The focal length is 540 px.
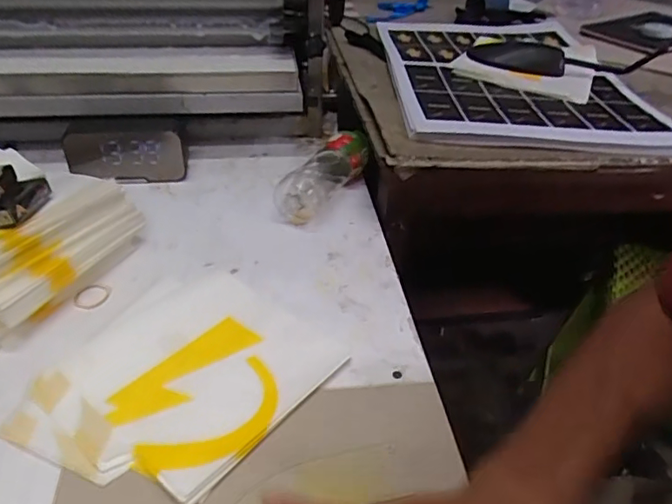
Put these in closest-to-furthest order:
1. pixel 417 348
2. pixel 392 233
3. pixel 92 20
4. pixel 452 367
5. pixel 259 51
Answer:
pixel 417 348
pixel 392 233
pixel 92 20
pixel 259 51
pixel 452 367

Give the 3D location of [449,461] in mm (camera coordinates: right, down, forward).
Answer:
(80, 149, 385)

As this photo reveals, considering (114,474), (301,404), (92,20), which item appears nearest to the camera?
(114,474)

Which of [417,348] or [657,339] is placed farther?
[417,348]

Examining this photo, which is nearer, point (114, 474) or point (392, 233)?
point (114, 474)

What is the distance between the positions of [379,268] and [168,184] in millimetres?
305

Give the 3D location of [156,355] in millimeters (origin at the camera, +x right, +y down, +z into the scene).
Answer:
(-151, 87, 452)

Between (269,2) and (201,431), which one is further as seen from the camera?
(269,2)

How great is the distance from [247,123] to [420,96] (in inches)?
10.29

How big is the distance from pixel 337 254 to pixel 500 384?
0.931 metres

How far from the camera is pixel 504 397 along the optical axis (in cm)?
133.0

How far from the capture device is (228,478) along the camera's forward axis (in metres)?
0.366

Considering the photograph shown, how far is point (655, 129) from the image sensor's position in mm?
645

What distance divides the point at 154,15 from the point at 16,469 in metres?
0.589

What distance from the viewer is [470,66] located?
0.807 m

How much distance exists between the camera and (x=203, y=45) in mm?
783

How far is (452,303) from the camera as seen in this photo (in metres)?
1.154

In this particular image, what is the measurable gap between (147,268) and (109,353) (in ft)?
0.391

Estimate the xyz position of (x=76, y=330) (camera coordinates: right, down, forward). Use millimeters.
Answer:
(-231, 70, 477)

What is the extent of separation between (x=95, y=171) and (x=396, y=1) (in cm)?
84.6

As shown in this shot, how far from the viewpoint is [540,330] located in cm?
148.7

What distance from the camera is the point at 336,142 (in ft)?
2.249

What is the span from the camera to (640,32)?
94.9cm
